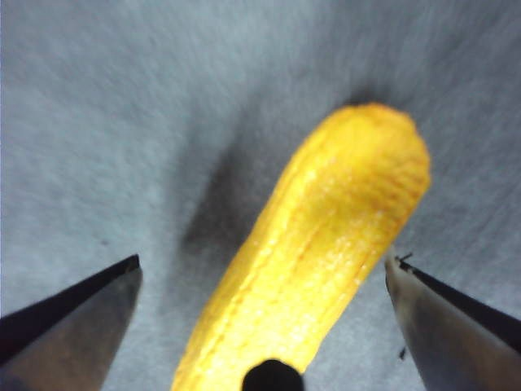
Prompt: Is the corn near (313, 261) inside 4 centimeters of the manipulator's finger tips? Yes or no?
Response: Yes

